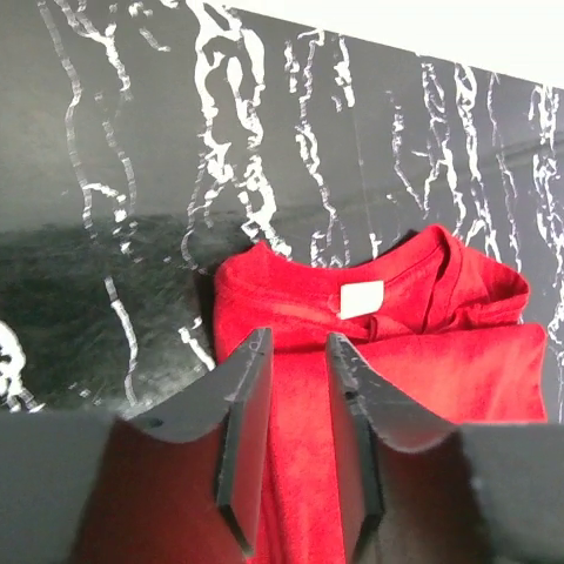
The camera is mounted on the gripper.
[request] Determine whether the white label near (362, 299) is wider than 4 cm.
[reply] no
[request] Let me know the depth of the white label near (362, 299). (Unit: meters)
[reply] 0.265 m
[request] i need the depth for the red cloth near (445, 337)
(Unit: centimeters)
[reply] 29.1 cm
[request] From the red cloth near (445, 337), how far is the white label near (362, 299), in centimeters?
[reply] 6.7 cm
